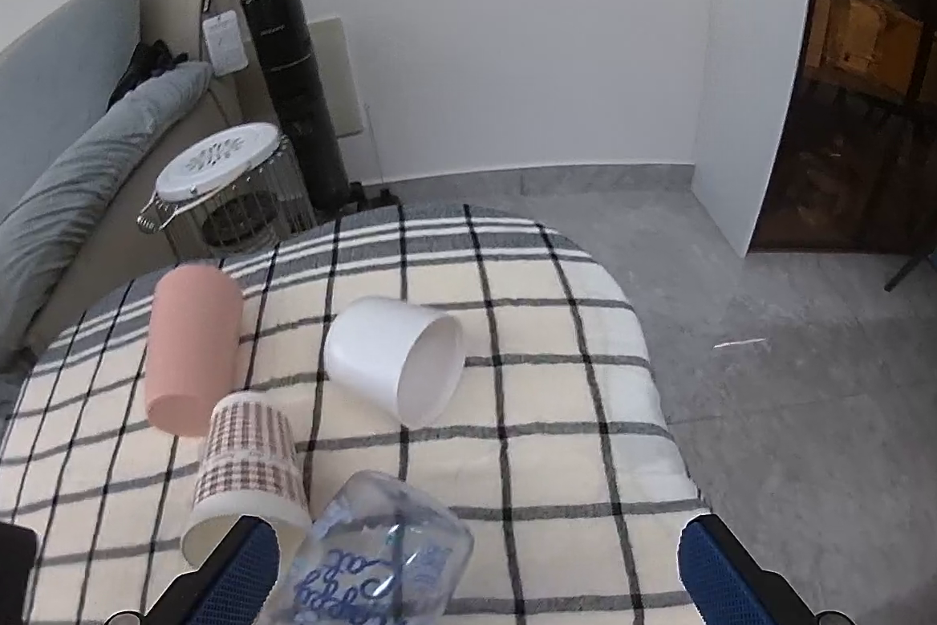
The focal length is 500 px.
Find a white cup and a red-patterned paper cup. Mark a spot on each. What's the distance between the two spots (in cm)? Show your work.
White cup: pixel (396, 352), depth ~ 25.2 cm
Red-patterned paper cup: pixel (249, 472), depth ~ 21.9 cm
Difference across the image ~ 9.0 cm
Depth difference = 25.2 - 21.9 = 3.3 cm
Total distance = sqrt(difference across the image**2 + depth difference**2) = sqrt(9.0**2 + 3.3**2) = 9.6 cm
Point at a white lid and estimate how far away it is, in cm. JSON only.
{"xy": [222, 156], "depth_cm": 51.7}
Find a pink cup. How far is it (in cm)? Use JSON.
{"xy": [196, 316], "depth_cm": 28.9}
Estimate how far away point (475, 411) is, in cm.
30.1
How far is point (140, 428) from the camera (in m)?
0.313
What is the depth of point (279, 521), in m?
0.209
